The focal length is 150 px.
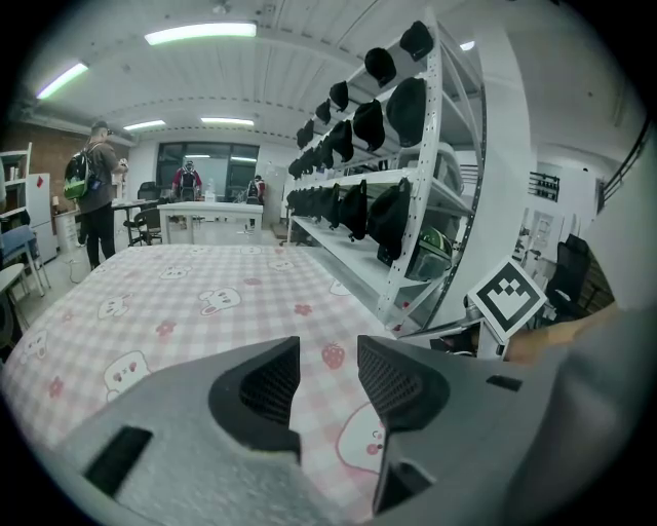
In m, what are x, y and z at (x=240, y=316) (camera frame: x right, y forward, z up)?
(-0.155, 0.240, -0.095)

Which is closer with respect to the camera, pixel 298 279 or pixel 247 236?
pixel 298 279

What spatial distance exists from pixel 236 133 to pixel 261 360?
5.63m

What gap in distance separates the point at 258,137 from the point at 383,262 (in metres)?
5.21

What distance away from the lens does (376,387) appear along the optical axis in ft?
0.24

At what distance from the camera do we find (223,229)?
10.446 feet

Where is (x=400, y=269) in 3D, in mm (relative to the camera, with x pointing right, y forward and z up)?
(242, 495, -24)

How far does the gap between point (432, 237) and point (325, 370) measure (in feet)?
2.17

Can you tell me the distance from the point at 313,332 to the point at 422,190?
1.602 ft

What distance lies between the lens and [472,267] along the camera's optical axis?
59.8 centimetres

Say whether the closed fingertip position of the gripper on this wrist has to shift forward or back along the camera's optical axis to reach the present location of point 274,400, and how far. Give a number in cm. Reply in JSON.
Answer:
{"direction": "back", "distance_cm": 4.7}

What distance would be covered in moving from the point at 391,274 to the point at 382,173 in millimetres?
402

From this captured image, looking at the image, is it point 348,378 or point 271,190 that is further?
point 271,190

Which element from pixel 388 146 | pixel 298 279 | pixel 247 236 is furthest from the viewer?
pixel 247 236

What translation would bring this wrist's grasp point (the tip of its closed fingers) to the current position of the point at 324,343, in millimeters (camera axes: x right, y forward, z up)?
(-15, 116, -74)

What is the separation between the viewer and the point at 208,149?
319.9 cm

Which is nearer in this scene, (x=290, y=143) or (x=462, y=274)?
(x=462, y=274)

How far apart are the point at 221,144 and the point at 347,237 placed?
5.10 metres

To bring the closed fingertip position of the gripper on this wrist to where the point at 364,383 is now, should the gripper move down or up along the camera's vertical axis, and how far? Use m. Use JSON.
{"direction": "down", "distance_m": 0.027}

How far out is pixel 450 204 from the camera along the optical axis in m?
0.66

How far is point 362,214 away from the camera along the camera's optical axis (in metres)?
0.62

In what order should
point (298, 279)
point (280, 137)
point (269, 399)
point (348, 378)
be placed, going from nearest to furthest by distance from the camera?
point (269, 399) → point (348, 378) → point (298, 279) → point (280, 137)

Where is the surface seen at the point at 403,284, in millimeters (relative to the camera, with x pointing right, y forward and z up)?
(322, 626, -93)

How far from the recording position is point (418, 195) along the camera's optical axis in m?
0.42

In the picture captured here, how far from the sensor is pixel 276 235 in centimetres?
321.6

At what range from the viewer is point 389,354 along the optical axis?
0.07 m

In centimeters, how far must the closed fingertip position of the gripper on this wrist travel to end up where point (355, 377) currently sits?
12.6
